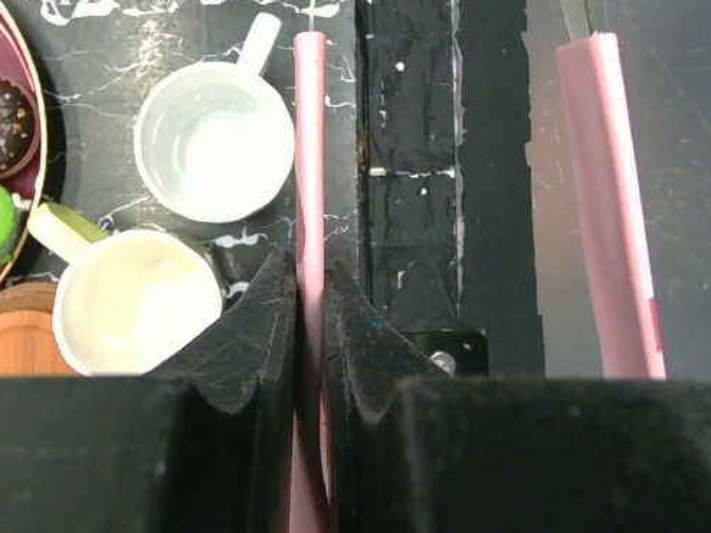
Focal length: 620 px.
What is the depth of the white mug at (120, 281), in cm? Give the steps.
True size: about 7.6 cm
Edges: (57, 297), (209, 260)
Apparent size = sqrt((209 - 57)^2 + (297 - 260)^2) = 156 px
Depth = focal length * true size / apparent size = 620 * 7.6 / 156 = 30.2 cm
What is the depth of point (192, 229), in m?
0.424
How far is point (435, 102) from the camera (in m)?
0.445
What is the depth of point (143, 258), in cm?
31.0
